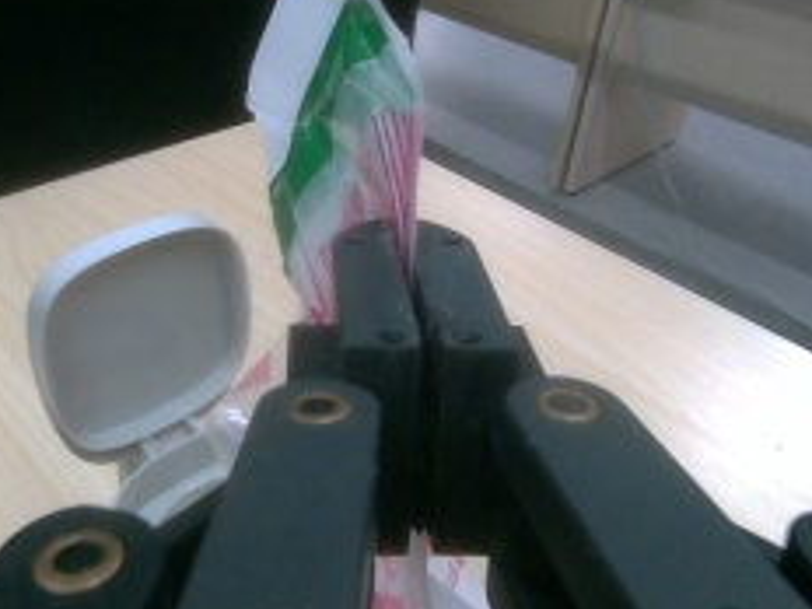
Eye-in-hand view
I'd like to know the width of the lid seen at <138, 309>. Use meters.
Just about 0.076 m.
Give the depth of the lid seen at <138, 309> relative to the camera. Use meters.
0.241 m, roughly.
